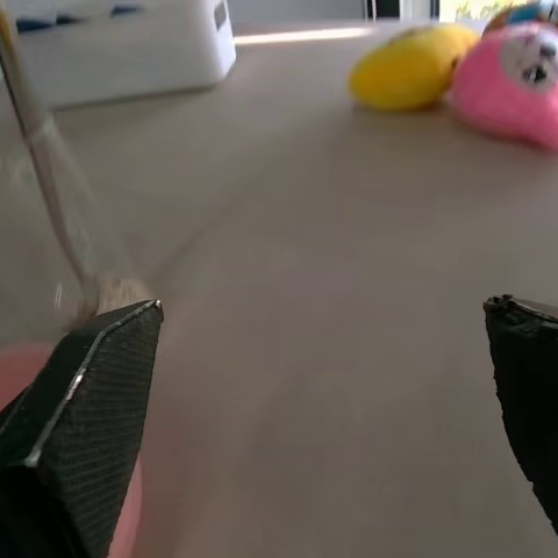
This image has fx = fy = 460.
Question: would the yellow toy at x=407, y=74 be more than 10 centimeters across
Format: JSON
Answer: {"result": false}

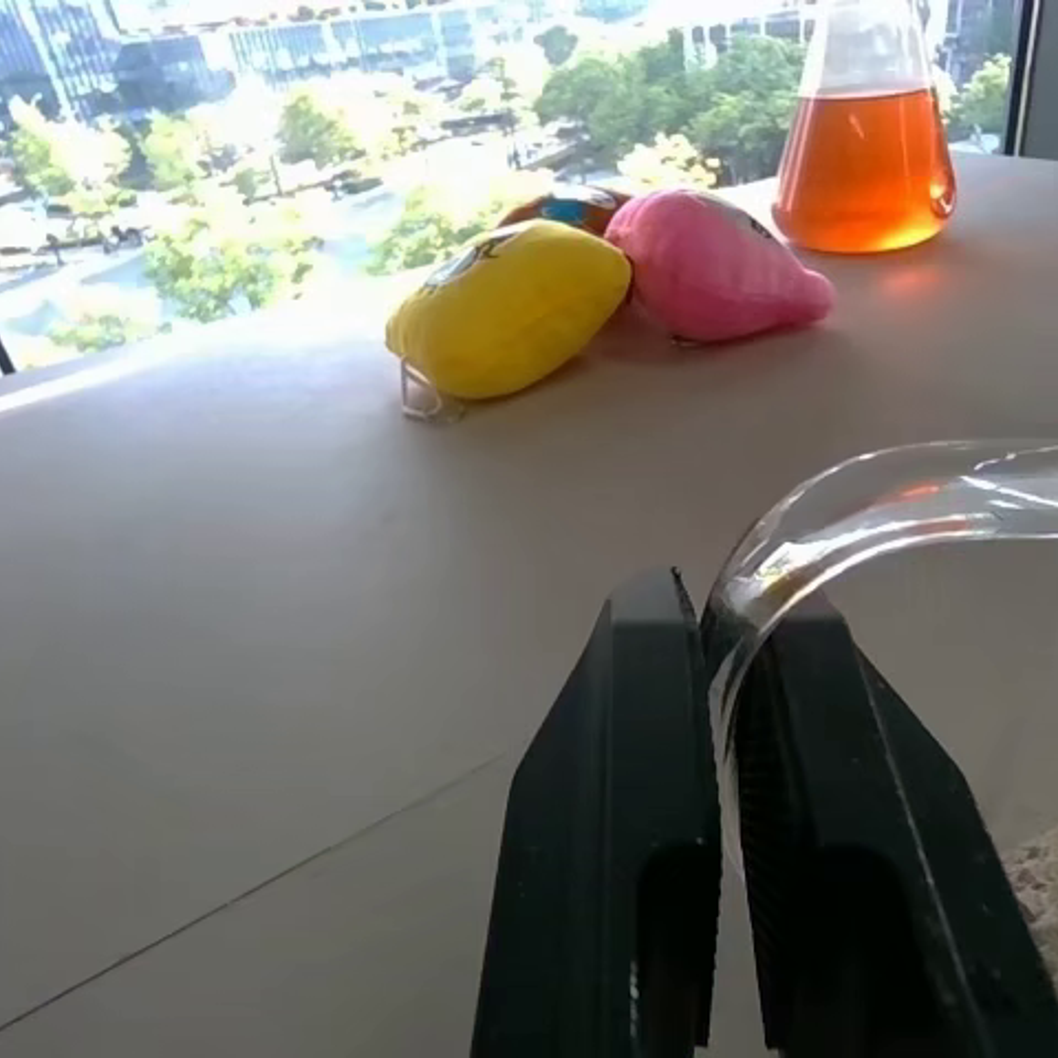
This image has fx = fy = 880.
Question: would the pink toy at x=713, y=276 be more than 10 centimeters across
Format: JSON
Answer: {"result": false}

